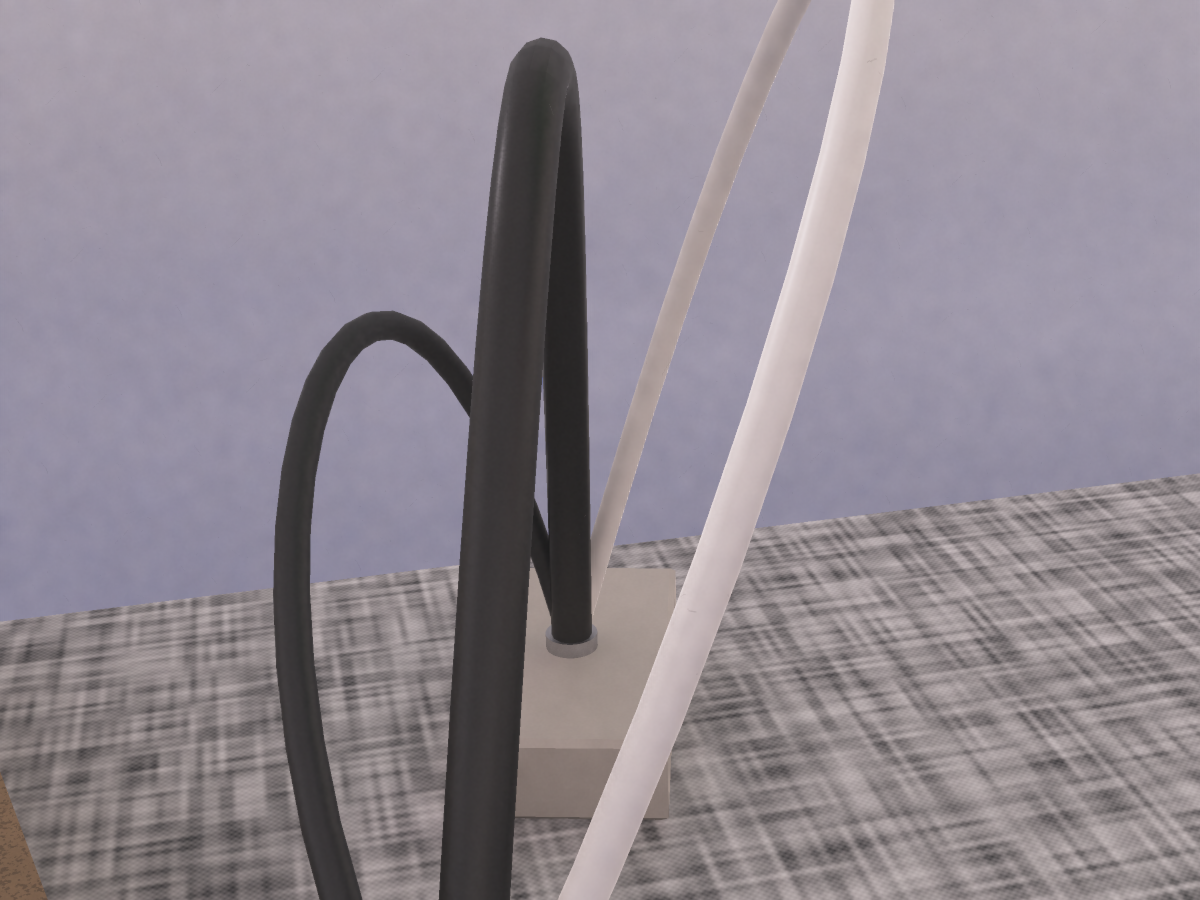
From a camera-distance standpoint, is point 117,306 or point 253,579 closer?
point 117,306

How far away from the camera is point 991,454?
1.022 metres

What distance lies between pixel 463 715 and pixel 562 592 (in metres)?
0.232

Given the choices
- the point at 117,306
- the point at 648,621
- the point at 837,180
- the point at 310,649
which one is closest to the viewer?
the point at 837,180

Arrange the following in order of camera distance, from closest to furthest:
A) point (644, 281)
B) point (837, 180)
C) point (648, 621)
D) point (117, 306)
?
point (837, 180) < point (648, 621) < point (117, 306) < point (644, 281)

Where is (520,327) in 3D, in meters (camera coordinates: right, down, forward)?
(-0.015, -0.023, 0.307)

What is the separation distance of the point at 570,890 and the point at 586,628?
26.0 centimetres

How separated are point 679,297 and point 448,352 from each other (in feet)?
0.236

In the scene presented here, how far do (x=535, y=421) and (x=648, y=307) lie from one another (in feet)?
2.089

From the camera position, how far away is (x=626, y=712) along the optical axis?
508 mm

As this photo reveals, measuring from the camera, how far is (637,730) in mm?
272

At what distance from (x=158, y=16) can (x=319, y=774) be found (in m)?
0.597

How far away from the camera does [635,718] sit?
27.3 cm

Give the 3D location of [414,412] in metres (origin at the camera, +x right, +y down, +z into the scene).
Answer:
(-0.104, -0.021, 0.930)

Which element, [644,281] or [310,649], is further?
[644,281]

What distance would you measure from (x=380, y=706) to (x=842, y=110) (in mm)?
341

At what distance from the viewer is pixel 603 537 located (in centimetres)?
53.1

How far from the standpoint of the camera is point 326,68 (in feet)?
2.790

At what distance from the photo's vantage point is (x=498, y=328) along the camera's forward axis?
1.006ft

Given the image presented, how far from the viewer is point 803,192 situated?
93.1 cm

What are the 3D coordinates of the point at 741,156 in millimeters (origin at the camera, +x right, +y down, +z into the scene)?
(39, -82, 464)

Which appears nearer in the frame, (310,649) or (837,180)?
(837,180)

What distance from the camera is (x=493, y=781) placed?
29.5 centimetres
